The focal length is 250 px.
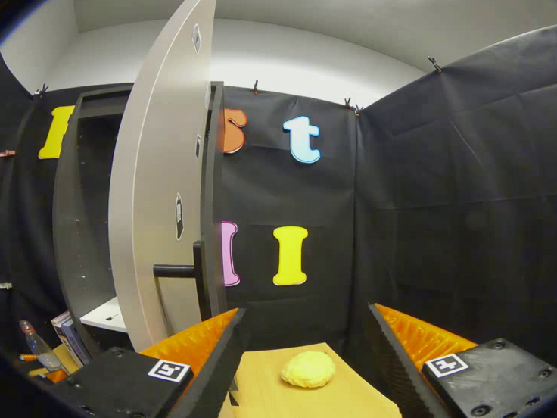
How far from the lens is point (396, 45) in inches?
58.60

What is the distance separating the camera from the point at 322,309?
104.7cm

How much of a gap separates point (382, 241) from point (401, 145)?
459 millimetres

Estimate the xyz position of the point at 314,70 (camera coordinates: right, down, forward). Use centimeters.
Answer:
(20.3, -97.5, 126.8)

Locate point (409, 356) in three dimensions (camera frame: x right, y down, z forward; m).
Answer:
(0.052, 0.071, 0.073)

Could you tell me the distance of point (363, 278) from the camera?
1.026 metres

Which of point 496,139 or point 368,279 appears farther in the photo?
point 368,279

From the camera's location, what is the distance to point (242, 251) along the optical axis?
3.212ft

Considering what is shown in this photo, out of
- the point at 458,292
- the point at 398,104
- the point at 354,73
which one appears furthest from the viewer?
the point at 354,73

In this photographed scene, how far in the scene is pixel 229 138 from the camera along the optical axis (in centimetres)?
99.4

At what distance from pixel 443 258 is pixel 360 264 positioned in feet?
1.482

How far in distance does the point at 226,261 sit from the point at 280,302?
314 mm

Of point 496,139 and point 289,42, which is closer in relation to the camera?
point 496,139

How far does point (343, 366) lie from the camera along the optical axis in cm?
63.8

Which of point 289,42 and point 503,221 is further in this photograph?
point 289,42

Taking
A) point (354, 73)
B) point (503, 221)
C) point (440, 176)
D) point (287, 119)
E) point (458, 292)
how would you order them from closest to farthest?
point (503, 221), point (458, 292), point (440, 176), point (287, 119), point (354, 73)

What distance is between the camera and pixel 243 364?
0.683m

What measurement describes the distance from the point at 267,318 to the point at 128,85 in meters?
1.066

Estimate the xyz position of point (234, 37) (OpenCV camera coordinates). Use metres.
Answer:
(-0.315, -1.208, 1.152)

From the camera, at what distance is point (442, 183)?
2.227ft

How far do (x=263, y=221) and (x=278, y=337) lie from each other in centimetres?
61.7

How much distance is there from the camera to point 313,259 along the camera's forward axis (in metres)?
1.056

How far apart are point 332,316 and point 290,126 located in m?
1.052
